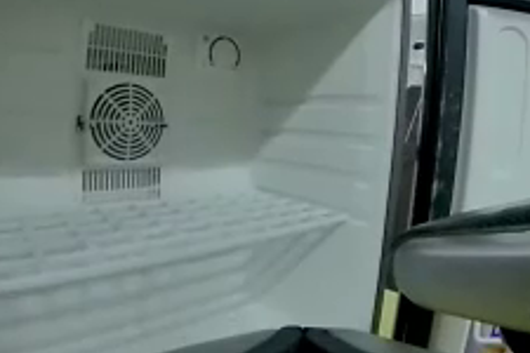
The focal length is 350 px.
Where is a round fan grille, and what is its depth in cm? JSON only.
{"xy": [128, 123], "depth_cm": 35.3}
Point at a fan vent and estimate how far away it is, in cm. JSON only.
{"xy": [128, 52], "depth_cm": 34.7}
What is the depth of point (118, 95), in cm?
34.3
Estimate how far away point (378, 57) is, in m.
0.349
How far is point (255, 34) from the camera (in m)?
0.450
